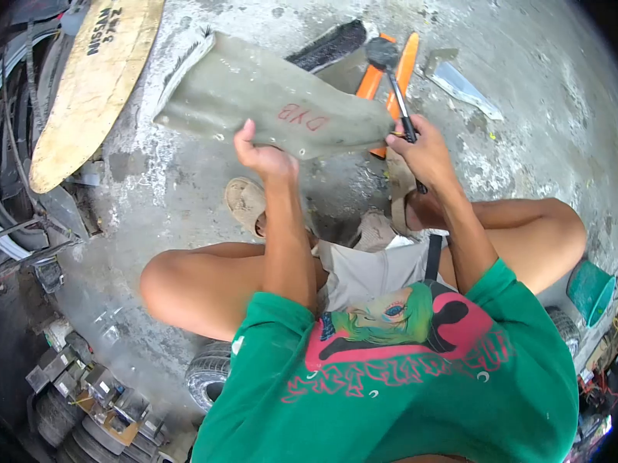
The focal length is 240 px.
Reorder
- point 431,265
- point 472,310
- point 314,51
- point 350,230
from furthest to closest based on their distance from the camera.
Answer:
point 350,230 > point 314,51 > point 431,265 > point 472,310

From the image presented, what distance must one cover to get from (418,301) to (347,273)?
0.156 m

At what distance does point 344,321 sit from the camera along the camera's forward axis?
307 mm

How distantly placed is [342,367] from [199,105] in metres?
0.363

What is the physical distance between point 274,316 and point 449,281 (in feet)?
1.013

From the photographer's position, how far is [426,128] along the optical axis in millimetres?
292

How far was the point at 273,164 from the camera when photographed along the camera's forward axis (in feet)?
1.033

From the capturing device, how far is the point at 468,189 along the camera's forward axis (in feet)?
1.948

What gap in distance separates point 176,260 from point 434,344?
39.9cm

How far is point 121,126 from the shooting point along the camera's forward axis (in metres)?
0.635

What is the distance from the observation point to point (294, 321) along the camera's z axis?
1.043 ft

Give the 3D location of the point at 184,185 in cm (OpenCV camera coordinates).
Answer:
(-41.1, -15.9, 70.4)

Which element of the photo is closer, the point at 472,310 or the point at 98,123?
the point at 472,310

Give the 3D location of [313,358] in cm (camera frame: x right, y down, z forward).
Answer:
(0.7, 16.1, 27.0)

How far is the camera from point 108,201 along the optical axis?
752mm

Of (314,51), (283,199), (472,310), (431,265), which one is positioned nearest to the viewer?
(472,310)

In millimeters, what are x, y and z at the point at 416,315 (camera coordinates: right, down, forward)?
(153, 116, 295)

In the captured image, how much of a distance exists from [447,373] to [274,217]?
0.299 m

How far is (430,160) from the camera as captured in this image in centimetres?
29.5

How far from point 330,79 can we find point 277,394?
67.2 centimetres

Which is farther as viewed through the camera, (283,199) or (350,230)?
(350,230)

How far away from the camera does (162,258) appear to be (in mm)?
342
